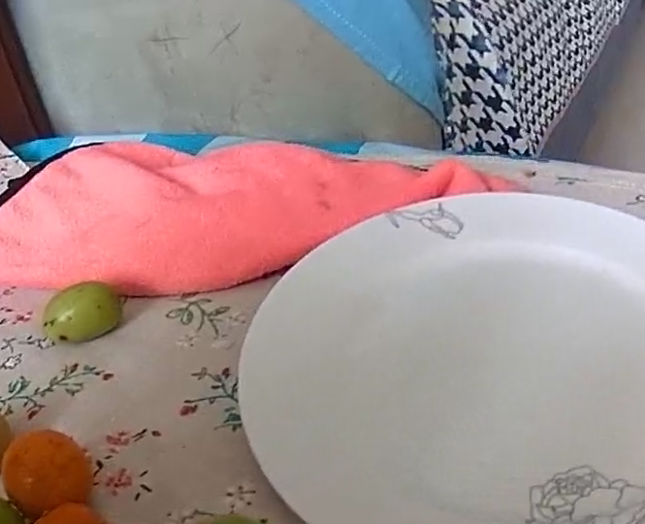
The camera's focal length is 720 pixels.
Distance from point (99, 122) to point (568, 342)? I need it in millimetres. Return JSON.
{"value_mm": 412}
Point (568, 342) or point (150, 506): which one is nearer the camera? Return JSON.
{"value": "point (150, 506)"}
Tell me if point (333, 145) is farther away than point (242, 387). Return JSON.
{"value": true}
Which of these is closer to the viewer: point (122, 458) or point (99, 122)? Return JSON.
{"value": "point (122, 458)"}
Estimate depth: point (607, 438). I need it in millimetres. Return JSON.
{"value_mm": 225}
